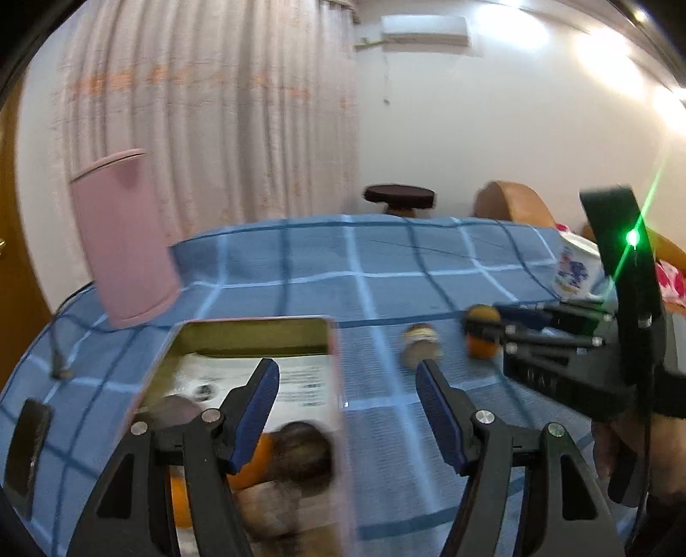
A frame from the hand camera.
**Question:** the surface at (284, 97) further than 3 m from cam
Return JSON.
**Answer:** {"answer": false}

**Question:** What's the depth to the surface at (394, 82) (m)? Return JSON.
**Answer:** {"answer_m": 1.905}

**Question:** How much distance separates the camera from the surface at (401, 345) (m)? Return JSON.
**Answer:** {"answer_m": 0.258}

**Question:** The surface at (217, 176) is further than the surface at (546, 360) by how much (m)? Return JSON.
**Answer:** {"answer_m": 0.936}

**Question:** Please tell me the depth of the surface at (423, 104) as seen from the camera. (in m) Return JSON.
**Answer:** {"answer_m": 1.953}

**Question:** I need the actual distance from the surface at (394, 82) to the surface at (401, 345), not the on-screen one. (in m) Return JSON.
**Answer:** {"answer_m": 2.705}

